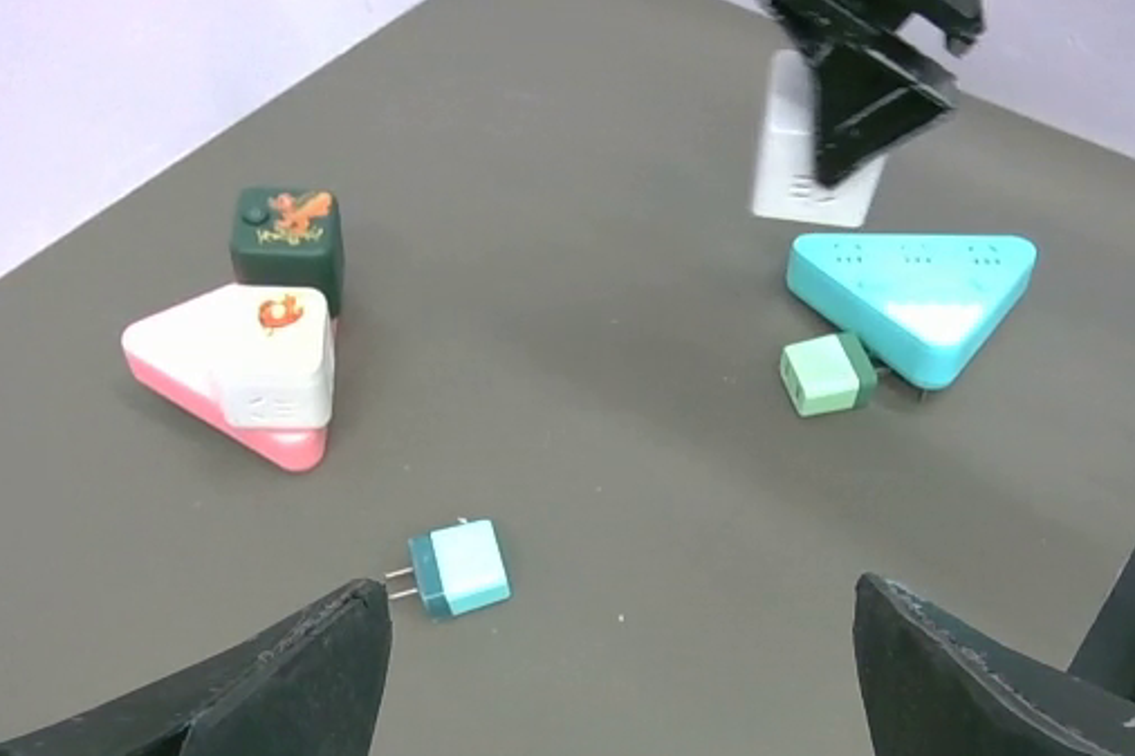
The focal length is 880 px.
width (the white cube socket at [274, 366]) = 6 cm
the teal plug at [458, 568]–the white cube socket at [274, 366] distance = 14 cm
